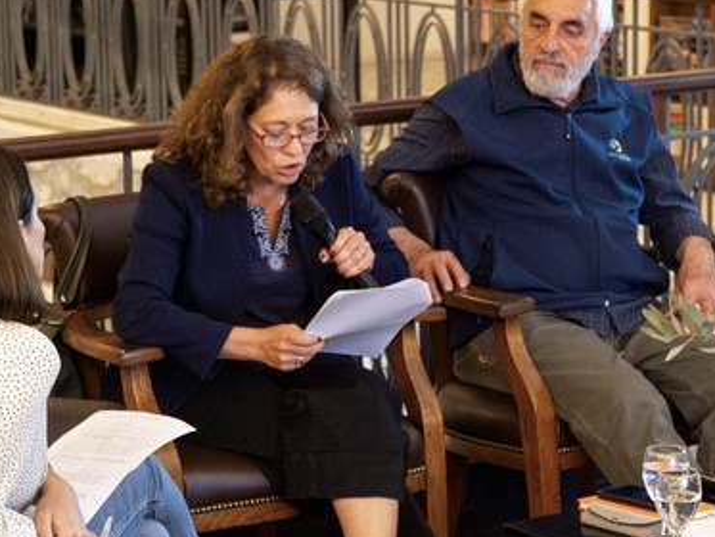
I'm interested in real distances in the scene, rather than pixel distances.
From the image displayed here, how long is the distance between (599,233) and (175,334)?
939mm

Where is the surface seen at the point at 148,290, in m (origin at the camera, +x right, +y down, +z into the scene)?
(-0.35, 0.04, 3.58)

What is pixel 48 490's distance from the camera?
2.86 m

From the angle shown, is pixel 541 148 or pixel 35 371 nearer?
pixel 35 371

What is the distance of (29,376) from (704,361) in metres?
1.61

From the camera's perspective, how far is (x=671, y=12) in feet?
30.4

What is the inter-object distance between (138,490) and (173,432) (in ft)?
0.33

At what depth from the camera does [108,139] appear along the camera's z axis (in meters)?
3.98

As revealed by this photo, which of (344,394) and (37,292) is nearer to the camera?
(37,292)

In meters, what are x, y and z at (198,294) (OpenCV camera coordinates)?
(-0.27, 0.04, 3.66)

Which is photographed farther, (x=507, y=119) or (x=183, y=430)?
(x=507, y=119)

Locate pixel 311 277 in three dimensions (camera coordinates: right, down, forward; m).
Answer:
(-0.08, 0.02, 3.70)

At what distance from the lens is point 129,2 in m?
9.94

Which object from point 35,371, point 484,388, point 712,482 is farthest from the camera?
point 484,388

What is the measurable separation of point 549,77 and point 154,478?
4.46 feet

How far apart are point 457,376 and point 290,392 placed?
0.56 metres

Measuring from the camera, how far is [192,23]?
30.0ft

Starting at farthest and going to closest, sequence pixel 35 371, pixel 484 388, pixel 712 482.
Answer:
pixel 484 388
pixel 712 482
pixel 35 371

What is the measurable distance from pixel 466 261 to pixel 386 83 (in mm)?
4563

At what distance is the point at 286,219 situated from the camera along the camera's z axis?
3.71 m

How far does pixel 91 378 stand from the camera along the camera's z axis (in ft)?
12.6

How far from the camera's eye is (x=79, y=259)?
375cm

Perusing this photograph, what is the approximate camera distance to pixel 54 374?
272 cm
